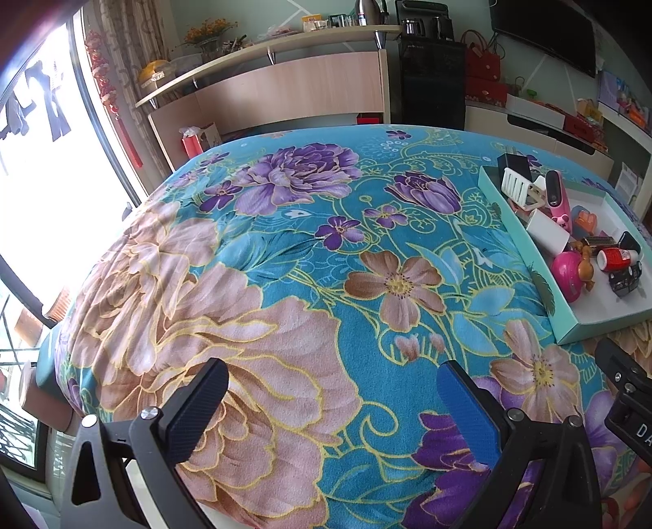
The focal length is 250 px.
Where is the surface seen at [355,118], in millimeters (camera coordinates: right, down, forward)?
(160, -1095, 1354)

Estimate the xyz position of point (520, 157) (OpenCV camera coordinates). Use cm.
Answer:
(23.4, -16.0, 21.1)

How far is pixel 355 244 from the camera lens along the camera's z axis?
0.217 metres

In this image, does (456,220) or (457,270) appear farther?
(456,220)

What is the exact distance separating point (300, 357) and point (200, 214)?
0.832ft

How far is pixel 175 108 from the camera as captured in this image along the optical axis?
3.298 feet

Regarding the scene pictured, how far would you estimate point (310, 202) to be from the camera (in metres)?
0.271

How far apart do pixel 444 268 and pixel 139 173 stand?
1.628 m

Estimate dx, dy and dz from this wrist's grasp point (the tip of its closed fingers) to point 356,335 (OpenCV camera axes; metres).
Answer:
(0.018, -0.002, 0.034)

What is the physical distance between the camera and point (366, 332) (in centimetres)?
16.5

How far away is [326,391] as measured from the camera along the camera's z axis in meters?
0.144

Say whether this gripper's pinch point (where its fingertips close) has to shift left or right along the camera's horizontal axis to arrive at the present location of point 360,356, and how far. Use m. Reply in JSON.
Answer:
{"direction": "right", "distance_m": 0.019}

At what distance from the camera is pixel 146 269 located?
240 mm

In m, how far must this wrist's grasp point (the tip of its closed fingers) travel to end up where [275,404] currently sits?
0.053

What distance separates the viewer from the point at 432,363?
0.143m

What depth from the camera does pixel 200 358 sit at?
16.8 cm

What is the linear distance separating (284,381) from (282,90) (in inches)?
62.93

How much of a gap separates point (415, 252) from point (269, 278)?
12.6cm

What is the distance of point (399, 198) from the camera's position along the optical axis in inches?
10.34

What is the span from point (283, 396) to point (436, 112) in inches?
55.17

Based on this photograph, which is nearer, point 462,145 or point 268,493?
point 268,493

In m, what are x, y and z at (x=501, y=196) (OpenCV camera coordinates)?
(0.176, -0.093, 0.202)

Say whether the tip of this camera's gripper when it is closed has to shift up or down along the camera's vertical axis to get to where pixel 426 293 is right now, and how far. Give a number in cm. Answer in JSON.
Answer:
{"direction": "up", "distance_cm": 3.0}

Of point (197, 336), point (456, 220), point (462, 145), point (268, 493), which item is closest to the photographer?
point (268, 493)

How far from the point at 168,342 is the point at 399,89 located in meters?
1.627

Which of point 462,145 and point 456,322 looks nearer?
point 456,322

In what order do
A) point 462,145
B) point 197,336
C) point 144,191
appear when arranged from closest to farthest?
point 197,336 → point 462,145 → point 144,191
